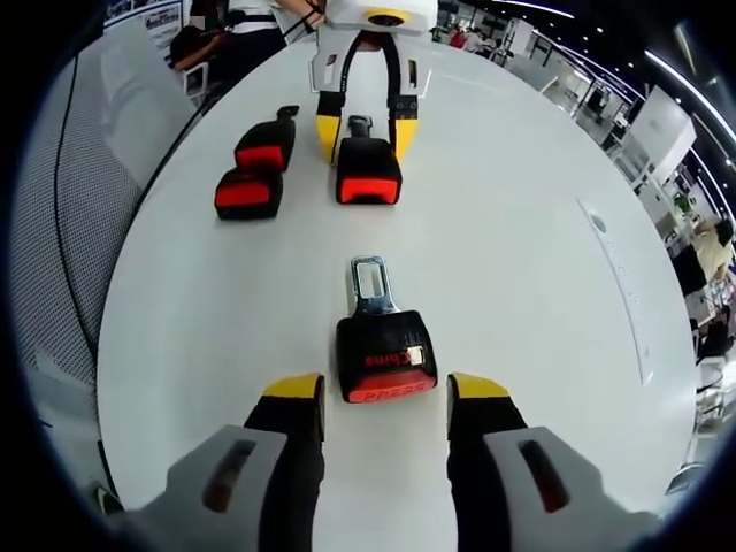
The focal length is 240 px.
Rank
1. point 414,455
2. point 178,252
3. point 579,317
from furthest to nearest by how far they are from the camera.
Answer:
point 579,317 → point 178,252 → point 414,455

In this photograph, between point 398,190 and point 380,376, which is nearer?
point 380,376

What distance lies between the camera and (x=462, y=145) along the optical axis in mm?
272

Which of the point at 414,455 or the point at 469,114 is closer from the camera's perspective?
the point at 414,455

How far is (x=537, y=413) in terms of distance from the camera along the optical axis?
0.416 ft

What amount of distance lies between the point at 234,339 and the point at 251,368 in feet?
0.070

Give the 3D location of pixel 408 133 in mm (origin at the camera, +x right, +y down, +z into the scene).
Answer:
(29, -128, 195)

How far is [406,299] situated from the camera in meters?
0.157

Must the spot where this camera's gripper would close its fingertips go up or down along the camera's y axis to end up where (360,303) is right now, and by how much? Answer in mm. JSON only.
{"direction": "up", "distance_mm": 45}

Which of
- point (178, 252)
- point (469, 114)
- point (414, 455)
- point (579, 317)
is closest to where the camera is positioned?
point (414, 455)

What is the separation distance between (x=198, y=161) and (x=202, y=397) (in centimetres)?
24.4

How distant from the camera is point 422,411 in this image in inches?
4.88

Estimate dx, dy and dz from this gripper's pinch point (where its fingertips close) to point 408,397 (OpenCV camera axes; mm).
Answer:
(15, 9, 2)

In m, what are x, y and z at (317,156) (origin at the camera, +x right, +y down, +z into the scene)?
(-0.058, -0.116, 0.217)

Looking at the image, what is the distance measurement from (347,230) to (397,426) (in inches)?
5.35

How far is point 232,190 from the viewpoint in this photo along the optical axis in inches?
5.90

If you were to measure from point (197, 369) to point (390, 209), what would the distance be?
0.184 m

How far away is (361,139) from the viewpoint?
196mm

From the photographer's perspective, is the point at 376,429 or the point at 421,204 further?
the point at 421,204

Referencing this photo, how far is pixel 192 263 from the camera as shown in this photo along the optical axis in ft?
0.474

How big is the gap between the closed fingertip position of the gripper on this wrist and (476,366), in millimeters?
63

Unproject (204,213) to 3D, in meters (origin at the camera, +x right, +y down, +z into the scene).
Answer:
(-0.148, -0.053, 0.167)

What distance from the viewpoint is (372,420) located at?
11.8 centimetres

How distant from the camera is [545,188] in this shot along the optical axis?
27.0 cm

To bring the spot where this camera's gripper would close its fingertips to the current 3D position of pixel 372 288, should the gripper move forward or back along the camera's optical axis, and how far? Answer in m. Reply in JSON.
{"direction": "forward", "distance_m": 0.028}

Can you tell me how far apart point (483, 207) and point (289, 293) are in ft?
0.624

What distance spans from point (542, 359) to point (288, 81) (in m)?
0.566
